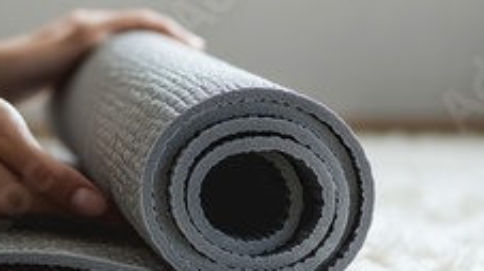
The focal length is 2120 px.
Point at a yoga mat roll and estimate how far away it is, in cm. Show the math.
Pixel: (216, 165)
Edge pixels: (71, 80), (357, 246)
Size in the image = sqrt((357 - 71)^2 + (246 - 80)^2) = 331 px
Physical size ≈ 18.0 cm
Depth = focal length * physical size / size in the image = 2120 * 18.0 / 331 = 115.3 cm
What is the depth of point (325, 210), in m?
1.146
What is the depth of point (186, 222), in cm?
112.8
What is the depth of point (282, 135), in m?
1.146
